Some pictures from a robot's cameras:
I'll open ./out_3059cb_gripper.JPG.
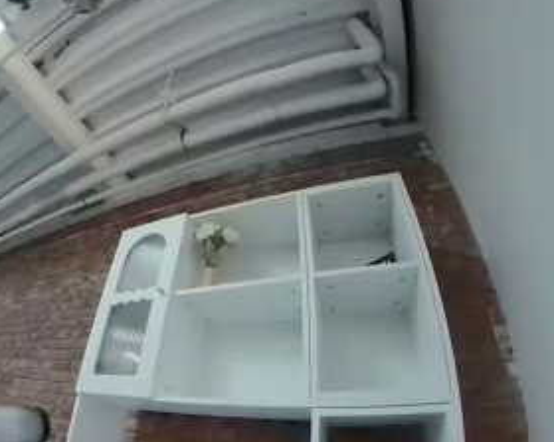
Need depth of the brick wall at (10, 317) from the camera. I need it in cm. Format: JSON {"result_cm": 153}
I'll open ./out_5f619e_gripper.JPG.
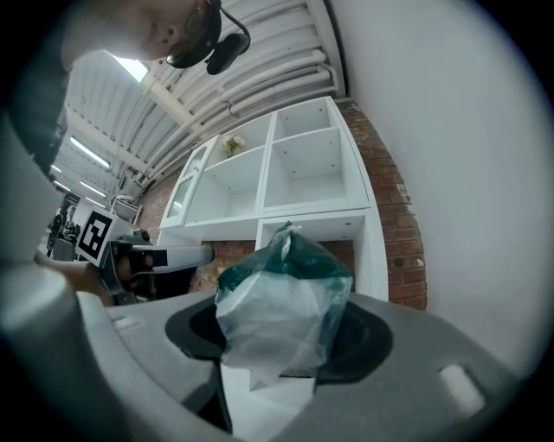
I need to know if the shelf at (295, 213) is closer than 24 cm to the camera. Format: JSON {"result": false}
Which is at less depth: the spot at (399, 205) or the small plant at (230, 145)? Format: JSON {"result": "spot at (399, 205)"}
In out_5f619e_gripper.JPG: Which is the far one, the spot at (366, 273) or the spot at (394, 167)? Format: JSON {"result": "spot at (394, 167)"}
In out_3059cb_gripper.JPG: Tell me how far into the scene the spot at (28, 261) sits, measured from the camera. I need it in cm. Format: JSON {"result_cm": 192}
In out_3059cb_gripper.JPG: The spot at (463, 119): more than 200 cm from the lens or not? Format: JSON {"result": false}
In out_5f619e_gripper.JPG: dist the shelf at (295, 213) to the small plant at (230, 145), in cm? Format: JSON {"result_cm": 70}
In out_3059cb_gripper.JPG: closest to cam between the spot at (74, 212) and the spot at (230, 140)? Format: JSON {"result": "spot at (230, 140)"}
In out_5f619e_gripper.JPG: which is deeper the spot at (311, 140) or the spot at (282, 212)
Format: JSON {"result": "spot at (311, 140)"}
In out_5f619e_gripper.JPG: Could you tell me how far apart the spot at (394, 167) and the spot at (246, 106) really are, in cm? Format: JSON {"result_cm": 141}
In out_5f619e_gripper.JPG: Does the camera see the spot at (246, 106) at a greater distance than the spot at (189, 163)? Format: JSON {"result": true}
